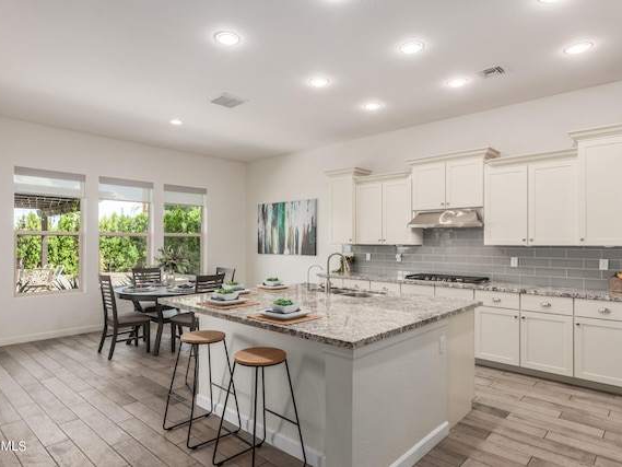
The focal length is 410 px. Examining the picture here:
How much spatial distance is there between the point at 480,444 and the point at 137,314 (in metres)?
4.07

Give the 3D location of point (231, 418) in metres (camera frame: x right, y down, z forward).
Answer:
(-0.59, 1.37, 2.99)

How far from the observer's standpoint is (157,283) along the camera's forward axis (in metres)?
5.45

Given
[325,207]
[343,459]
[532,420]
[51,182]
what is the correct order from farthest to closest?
[325,207] → [51,182] → [532,420] → [343,459]

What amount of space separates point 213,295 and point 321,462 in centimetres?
132

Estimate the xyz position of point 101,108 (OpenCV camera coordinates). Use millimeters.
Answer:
(-2491, -1477, 4739)

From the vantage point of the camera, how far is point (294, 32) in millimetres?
3054

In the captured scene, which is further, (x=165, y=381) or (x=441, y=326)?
(x=165, y=381)

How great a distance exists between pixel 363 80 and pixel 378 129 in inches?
72.0

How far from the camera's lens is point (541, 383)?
394 centimetres

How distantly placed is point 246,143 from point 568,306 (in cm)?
484

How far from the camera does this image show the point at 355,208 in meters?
5.85

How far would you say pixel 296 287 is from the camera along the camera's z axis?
4.01 meters

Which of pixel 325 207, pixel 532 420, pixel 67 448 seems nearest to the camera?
pixel 67 448

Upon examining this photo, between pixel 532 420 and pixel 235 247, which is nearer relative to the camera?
pixel 532 420

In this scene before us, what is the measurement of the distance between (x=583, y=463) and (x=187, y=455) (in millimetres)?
2448

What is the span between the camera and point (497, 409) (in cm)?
331

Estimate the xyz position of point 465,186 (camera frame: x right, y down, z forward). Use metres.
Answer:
(1.76, -0.54, 4.70)

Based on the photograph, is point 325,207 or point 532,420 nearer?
point 532,420

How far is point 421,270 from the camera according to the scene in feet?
18.1

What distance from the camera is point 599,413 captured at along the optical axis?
128 inches

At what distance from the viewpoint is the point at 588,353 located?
3730mm

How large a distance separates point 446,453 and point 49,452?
2555 mm
